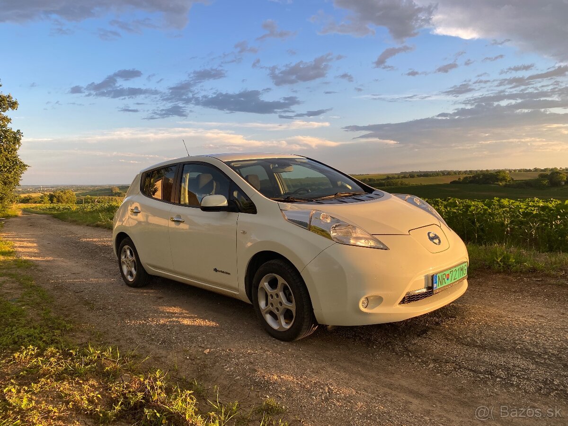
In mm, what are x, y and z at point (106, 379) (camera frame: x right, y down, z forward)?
(-1282, 1207, 2971)

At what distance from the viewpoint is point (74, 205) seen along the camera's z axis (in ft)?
136

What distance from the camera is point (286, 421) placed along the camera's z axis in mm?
2549

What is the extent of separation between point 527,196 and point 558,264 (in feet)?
14.3

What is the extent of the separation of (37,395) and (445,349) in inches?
123

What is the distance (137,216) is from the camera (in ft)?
19.0

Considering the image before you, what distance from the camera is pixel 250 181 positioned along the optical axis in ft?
14.4

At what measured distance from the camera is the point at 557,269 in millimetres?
5488

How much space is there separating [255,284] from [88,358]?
1532 mm

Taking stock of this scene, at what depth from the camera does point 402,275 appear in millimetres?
3414

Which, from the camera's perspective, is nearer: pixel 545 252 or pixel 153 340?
pixel 153 340

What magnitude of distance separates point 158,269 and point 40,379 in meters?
2.61

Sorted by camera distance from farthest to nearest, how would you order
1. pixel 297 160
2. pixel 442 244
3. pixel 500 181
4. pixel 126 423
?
pixel 500 181
pixel 297 160
pixel 442 244
pixel 126 423

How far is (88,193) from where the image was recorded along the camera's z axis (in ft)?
195

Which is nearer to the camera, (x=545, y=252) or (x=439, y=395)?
(x=439, y=395)

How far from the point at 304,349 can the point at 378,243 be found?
45.7 inches

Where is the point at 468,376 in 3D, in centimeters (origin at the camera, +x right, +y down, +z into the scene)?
(139, 123, 309)

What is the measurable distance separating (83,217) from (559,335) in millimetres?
20867

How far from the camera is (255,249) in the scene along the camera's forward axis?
155 inches

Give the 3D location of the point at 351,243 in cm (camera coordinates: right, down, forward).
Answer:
(57, 26, 344)

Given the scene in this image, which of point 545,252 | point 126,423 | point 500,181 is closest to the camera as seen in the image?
point 126,423

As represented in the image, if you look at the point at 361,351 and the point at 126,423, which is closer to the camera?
the point at 126,423

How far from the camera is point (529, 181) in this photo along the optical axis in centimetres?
1229
